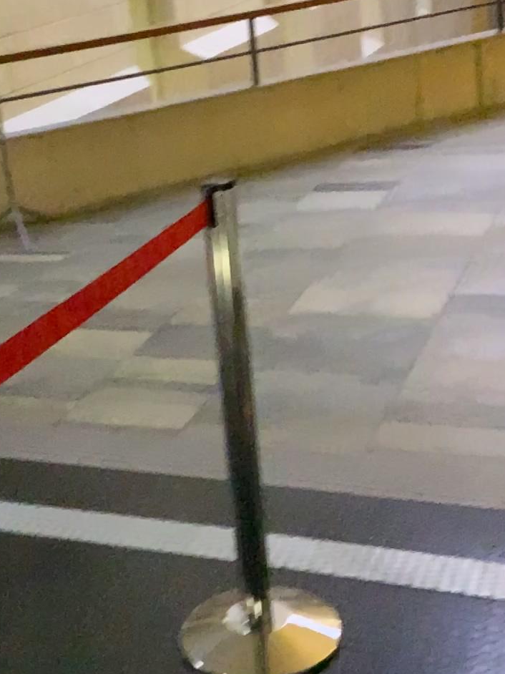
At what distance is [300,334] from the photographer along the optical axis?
4.29 metres

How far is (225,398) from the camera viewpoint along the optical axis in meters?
2.30

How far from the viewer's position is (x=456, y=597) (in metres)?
2.63

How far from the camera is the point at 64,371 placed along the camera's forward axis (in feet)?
13.8

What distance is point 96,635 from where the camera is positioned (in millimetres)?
2568

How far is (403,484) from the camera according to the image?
10.4ft

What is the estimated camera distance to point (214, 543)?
2.98m

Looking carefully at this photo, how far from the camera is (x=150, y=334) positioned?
4492 mm

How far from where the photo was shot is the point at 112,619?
2625 millimetres
